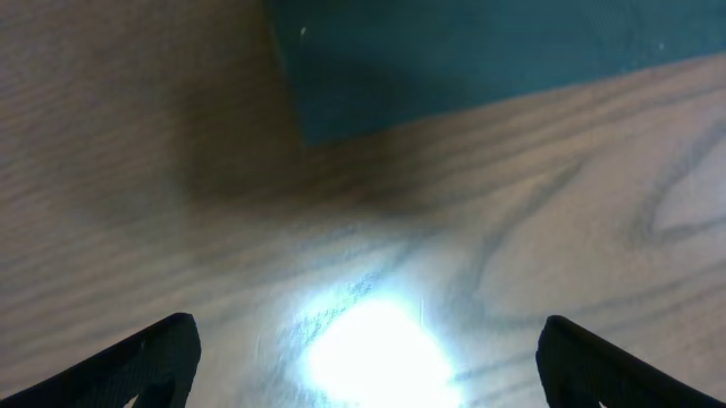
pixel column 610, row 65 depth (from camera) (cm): 17.1
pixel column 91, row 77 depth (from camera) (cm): 14.8
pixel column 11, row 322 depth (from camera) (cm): 15.2
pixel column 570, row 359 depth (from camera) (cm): 8.0
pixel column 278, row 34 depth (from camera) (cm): 15.4
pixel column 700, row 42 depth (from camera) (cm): 17.4
